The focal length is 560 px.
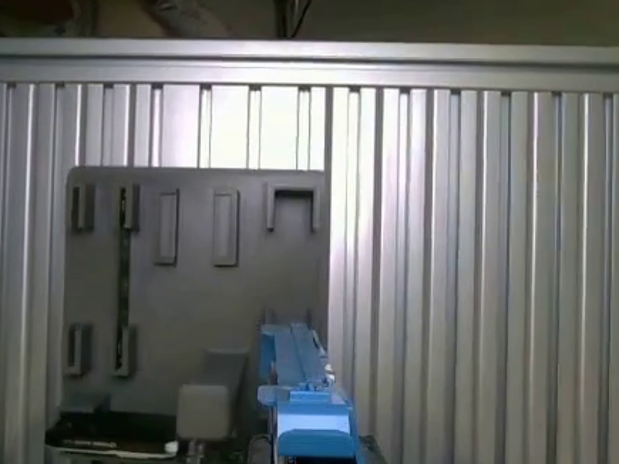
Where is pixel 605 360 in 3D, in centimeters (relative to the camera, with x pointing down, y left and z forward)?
(10.0, -22.8, 44.9)

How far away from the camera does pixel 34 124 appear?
1.412 feet

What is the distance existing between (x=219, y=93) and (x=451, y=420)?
31.4cm

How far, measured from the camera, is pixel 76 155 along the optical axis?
0.43 meters

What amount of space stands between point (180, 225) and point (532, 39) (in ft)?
3.68

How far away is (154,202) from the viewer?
424mm

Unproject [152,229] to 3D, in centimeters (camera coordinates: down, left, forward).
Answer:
(-0.2, 12.1, 42.4)

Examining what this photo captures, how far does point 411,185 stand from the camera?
0.44 m

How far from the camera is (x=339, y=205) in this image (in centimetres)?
44.1

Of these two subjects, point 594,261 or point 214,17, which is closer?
point 594,261

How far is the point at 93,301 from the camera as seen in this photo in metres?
0.42

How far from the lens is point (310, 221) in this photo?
43.2 cm

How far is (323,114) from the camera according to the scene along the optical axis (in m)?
0.44

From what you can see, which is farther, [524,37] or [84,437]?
[524,37]

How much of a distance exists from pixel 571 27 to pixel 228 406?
129.0 cm

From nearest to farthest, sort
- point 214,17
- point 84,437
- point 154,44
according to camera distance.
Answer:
1. point 84,437
2. point 154,44
3. point 214,17

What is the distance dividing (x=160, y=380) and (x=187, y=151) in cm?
17.9

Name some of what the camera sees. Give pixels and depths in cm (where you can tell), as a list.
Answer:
- disk (300, 386)
- grey plastic fixture (197, 285): 42.5 cm
